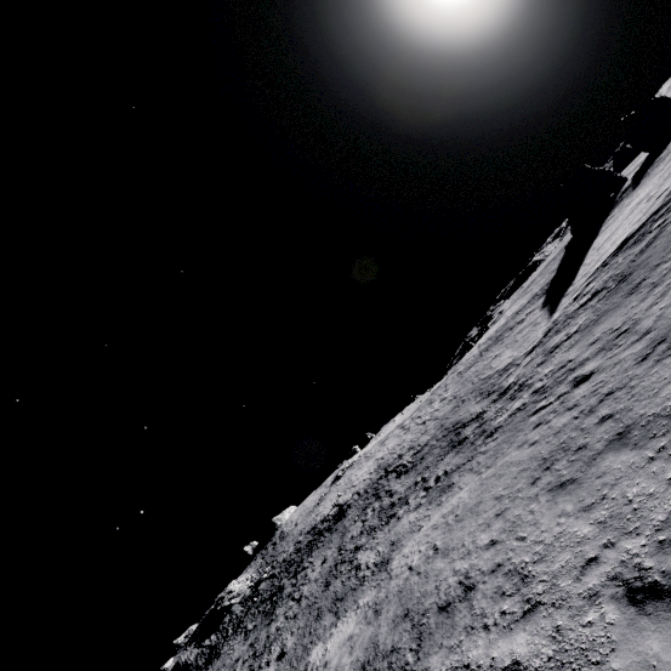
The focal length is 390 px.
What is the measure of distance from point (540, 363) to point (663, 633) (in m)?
16.0

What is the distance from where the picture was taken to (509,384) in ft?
73.8

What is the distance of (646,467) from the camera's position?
21.2ft

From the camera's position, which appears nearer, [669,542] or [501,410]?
[669,542]

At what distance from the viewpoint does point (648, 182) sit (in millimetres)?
28431

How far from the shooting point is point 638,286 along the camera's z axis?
1358cm

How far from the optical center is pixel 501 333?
129ft

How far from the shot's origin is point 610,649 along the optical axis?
452cm

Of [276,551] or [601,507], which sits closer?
[601,507]

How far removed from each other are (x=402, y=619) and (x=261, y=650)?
21111 millimetres

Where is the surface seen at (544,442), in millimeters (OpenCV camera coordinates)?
(6205, 3197, 11284)

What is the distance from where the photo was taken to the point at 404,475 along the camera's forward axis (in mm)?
28421

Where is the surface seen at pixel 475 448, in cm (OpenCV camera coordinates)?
(668, 543, 1818)

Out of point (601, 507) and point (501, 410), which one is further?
point (501, 410)

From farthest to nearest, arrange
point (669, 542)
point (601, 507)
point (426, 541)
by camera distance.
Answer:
1. point (426, 541)
2. point (601, 507)
3. point (669, 542)

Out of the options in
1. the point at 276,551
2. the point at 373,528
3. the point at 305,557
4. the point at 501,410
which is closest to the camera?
the point at 501,410

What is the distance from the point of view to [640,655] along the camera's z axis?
13.6 feet

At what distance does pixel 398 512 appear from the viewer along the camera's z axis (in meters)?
22.8

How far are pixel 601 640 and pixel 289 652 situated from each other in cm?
2217

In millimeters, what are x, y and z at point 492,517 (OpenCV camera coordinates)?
(4441, 5169, 10696)

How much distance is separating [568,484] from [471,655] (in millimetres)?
4005

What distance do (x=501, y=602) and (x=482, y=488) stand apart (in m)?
6.04

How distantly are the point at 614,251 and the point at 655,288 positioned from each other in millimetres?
11193
